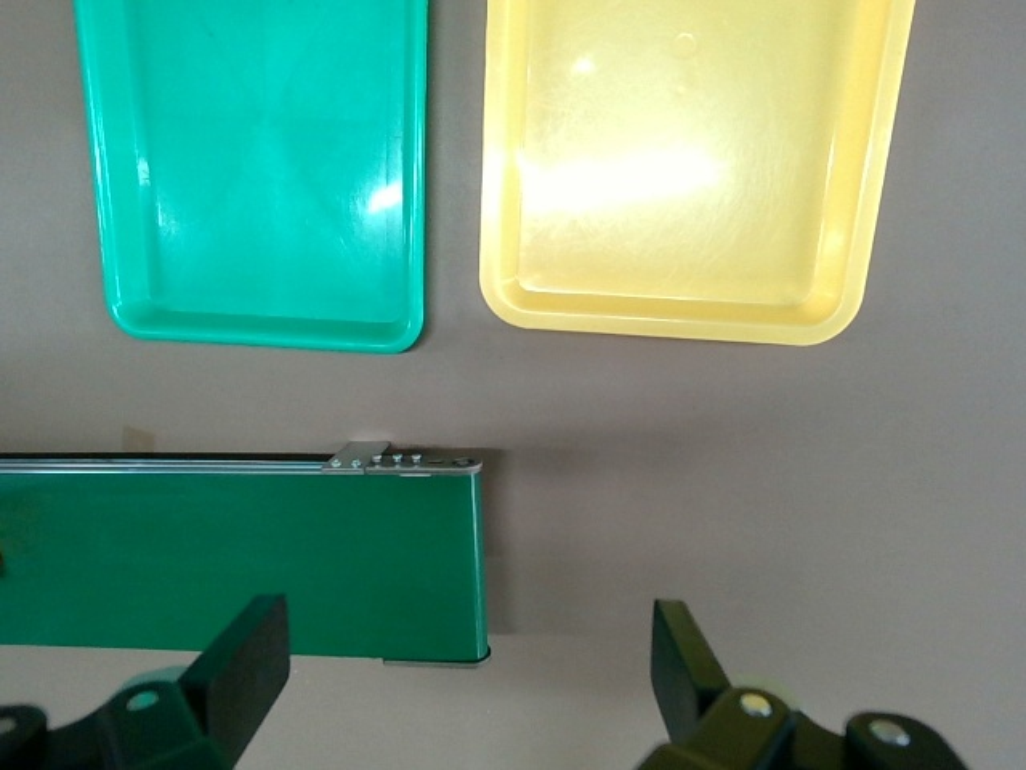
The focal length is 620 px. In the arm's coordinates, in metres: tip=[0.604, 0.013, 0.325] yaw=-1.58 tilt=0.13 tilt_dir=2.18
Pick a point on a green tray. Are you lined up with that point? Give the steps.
Green tray: pixel (258, 127)
Where the gripper would land: (544, 383)
Gap right in the picture ≈ -0.213 m
Gap up in the picture ≈ 0.195 m
Picture right, in the arm's axes = (cos(yaw), sin(yaw)) = (cos(-1.58), sin(-1.58)) = (-0.009, -1.000)
Picture up, in the arm's axes = (-sin(yaw), cos(yaw)) = (1.000, -0.009)
Move = gap right × picture right + gap up × picture up = -0.213 × (-0.009, -1.000) + 0.195 × (1.000, -0.009) = (0.197, 0.211) m
Goal = tip + move = (0.604, 0.013) + (0.197, 0.211) = (0.801, 0.224) m
Length of the move = √(0.197² + 0.211²) = 0.289 m
Lined up (within 0.02 m)? 0.289 ≥ 0.02, so no
